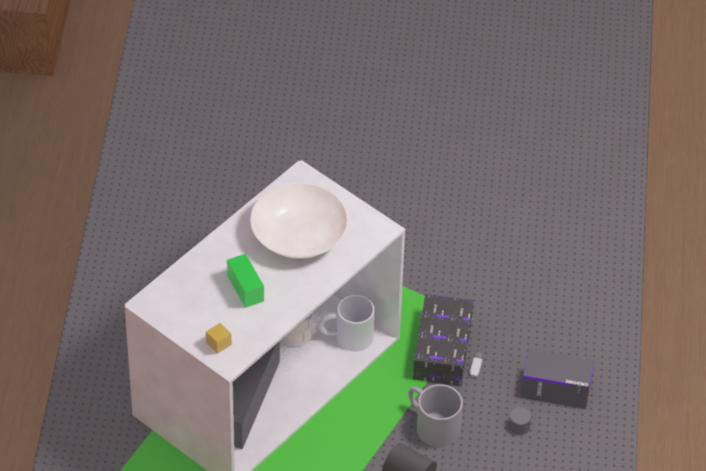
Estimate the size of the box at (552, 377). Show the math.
Real span: about 12.8 cm
Edges: (523, 373), (590, 384)
Span in pixels = sqrt((590 - 523)^2 + (384 - 373)^2) = 68 px
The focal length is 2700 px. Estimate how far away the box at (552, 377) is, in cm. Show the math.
Distance = focal length * real span / span in pixels = 2700 * 12.8 / 68 = 508.2 cm
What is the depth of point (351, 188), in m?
5.529
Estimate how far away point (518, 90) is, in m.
5.720
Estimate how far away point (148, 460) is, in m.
5.069
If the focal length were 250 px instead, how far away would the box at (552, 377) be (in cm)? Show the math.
Distance = focal length * real span / span in pixels = 250 * 12.8 / 68 = 47.1 cm
